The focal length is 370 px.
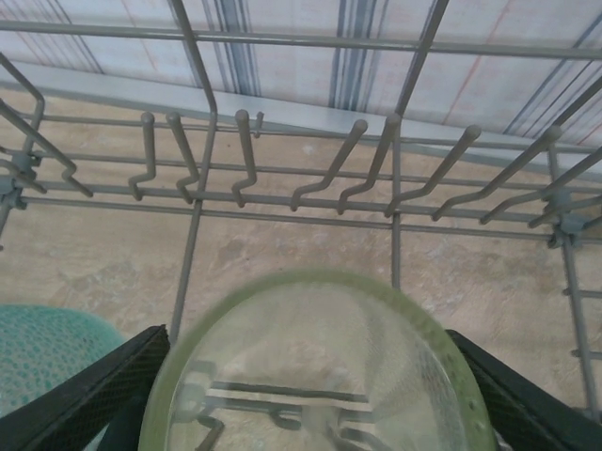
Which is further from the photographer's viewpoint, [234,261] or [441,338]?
[234,261]

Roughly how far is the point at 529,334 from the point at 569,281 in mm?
42

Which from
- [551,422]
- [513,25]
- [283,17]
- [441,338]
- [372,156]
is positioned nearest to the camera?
[551,422]

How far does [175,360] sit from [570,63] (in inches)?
10.37

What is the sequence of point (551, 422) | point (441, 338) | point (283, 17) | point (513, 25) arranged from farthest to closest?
point (283, 17) → point (513, 25) → point (441, 338) → point (551, 422)

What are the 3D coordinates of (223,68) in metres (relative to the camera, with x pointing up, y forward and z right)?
(0.118, 0.281, -0.057)

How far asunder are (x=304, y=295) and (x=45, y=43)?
32.3 cm

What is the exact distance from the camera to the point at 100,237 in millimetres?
241

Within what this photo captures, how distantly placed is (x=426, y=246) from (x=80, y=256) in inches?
8.70

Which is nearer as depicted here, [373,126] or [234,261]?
[234,261]

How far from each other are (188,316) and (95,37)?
221 millimetres

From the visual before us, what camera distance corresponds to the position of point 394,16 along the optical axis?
0.707 feet

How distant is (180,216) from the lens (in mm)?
245

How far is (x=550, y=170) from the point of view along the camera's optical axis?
244 mm

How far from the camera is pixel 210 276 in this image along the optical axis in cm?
23.0

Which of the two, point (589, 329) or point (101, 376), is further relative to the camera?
point (589, 329)

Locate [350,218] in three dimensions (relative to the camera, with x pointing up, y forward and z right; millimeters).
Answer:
(3, 242, 34)

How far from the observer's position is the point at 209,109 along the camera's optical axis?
0.948ft

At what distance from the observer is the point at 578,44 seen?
0.683ft

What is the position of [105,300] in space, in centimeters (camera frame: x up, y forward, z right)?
(-4.7, 22.6, -11.8)

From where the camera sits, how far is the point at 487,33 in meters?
0.21

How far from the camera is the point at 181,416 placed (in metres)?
0.08
